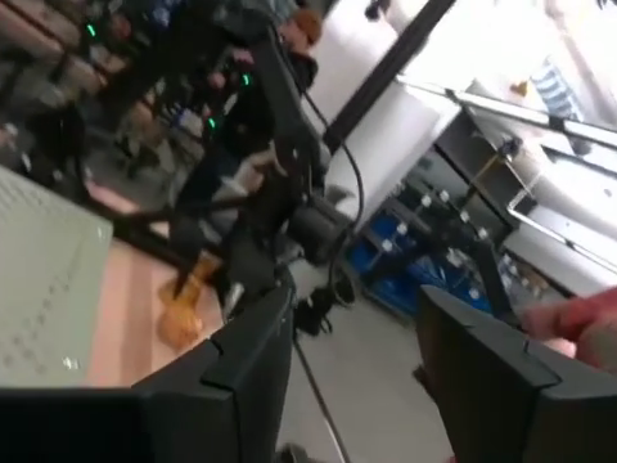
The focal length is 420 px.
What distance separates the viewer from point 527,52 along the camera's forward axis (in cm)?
259.8

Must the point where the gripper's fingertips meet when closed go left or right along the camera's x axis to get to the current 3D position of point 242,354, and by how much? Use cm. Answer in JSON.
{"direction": "left", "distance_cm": 2.4}

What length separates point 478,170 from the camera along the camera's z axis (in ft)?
12.63

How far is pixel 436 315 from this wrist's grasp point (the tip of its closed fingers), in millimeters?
25

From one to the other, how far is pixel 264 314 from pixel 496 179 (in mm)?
4206

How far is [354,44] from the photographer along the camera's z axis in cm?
339.9

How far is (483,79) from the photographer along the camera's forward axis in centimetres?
303.0

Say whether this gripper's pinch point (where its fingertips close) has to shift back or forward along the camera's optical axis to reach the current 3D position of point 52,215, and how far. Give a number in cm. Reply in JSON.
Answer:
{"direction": "forward", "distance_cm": 25.5}

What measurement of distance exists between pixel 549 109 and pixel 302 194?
9.588 ft

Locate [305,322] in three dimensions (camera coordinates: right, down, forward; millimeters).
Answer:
(-7, 200, 915)

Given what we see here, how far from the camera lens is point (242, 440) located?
0.06 m

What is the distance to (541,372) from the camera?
61 millimetres

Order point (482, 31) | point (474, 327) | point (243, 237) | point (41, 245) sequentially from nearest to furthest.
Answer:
point (474, 327) < point (41, 245) < point (243, 237) < point (482, 31)

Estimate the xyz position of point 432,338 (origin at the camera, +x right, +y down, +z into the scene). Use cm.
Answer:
(2.8, 2.4, 9.2)

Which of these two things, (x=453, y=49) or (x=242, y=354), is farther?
(x=453, y=49)

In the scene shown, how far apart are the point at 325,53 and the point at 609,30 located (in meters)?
1.99

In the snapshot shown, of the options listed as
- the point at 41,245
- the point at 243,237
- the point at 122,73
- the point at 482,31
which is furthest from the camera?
the point at 482,31

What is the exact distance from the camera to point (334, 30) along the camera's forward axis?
3.39 metres

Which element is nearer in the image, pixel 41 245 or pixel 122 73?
pixel 41 245

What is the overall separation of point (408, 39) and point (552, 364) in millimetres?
731

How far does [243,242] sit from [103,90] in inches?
13.00

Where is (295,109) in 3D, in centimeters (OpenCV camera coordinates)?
(-1.6, -15.1, 51.9)

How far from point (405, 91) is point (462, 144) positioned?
80.2 centimetres

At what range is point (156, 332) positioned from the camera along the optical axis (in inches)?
23.42

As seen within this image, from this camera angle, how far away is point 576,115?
269.4cm

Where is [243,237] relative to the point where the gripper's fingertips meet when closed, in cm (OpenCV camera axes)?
(-9.5, -1.3, 42.1)

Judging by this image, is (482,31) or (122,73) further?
(482,31)
